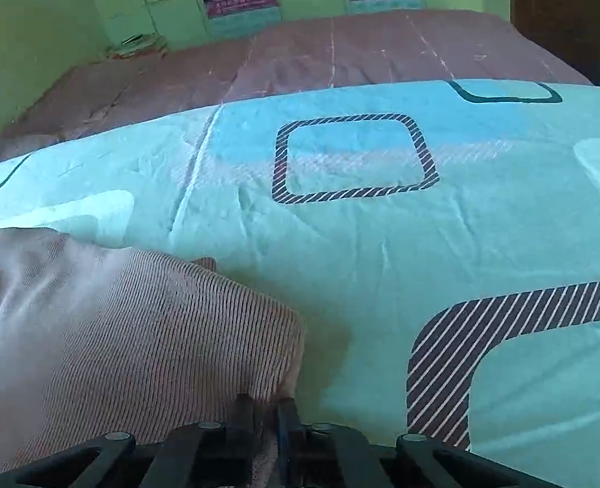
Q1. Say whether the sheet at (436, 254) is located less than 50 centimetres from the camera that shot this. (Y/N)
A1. Y.

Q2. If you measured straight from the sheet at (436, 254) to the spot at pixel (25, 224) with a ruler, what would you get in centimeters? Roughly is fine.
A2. About 32 centimetres.

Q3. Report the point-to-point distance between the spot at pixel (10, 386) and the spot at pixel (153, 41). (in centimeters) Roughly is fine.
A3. Around 231 centimetres.

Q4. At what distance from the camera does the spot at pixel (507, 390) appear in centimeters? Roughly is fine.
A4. It's about 15 centimetres away.

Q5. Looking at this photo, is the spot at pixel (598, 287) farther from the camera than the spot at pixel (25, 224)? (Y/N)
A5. N.

